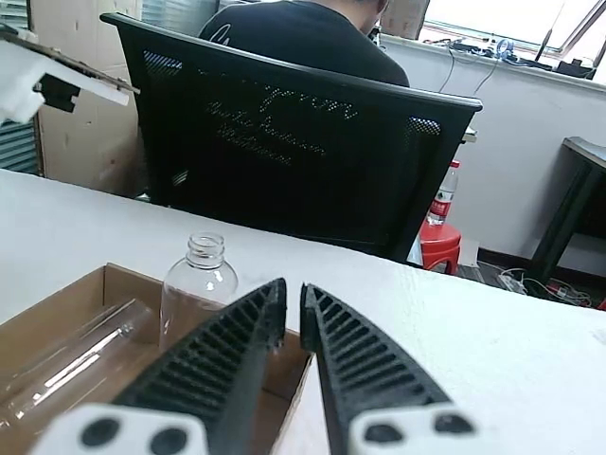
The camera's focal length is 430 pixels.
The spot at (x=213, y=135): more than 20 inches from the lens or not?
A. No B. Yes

B

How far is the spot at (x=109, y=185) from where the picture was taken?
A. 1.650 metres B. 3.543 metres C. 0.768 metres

A

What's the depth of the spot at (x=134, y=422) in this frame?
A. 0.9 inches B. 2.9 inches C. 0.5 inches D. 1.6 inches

B

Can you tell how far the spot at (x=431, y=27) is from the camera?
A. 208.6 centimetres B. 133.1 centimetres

A

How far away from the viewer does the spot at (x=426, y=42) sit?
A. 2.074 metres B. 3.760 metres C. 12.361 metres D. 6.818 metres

A

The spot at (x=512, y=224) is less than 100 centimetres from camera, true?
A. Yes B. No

B

